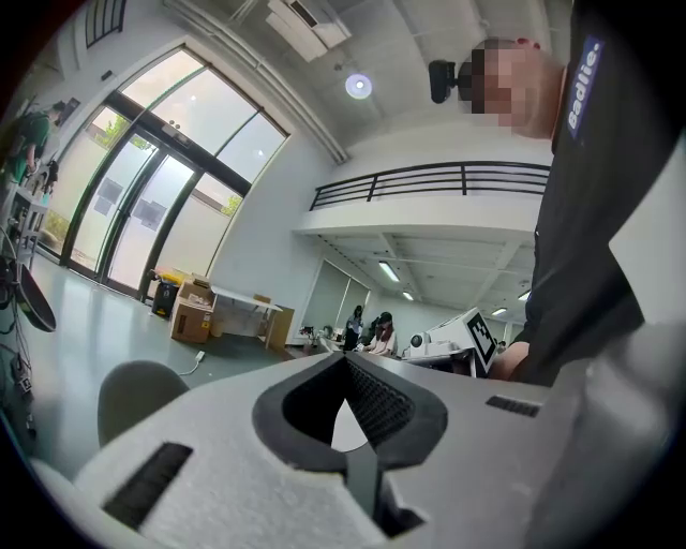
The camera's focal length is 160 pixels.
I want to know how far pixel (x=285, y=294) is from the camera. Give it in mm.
3500 millimetres
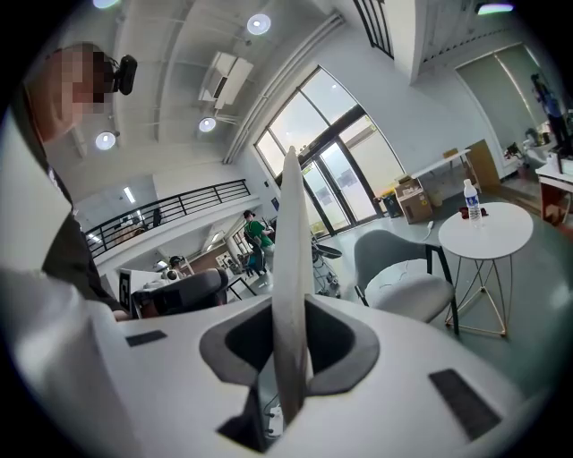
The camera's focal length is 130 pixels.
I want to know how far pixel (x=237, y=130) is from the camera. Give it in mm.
3995 millimetres
